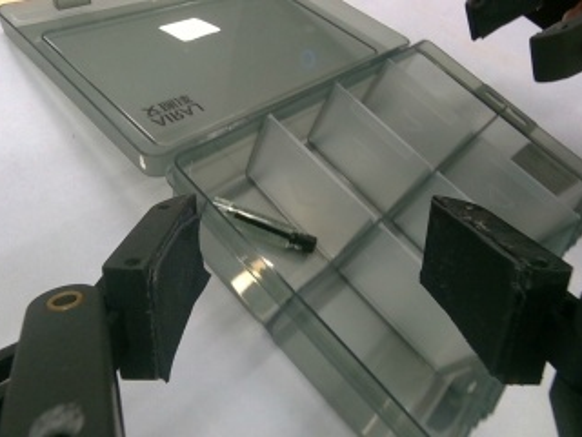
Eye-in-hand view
**Question:** Which is farther away in this picture, the surface at column 568, row 168 or the surface at column 219, row 153?
**Answer:** The surface at column 568, row 168

**Question:** Would the surface at column 150, row 90 be more than 30 centimetres from the camera in this shot? (yes/no)
**Answer:** No

**Question:** Please estimate how far the surface at column 150, row 90 lies from the surface at column 539, row 39. Spell it out.
**Answer:** Eighteen centimetres

**Question:** What's the distance from my viewpoint to the surface at column 46, row 108? Spell it out.
**Answer:** Eighteen centimetres

**Question:** From this vantage point, how far off is the surface at column 539, row 39? Spell it out.
**Answer:** Seventeen centimetres

**Question:** Say the depth of the surface at column 446, row 137. Spell it out.
**Answer:** Twenty-two centimetres

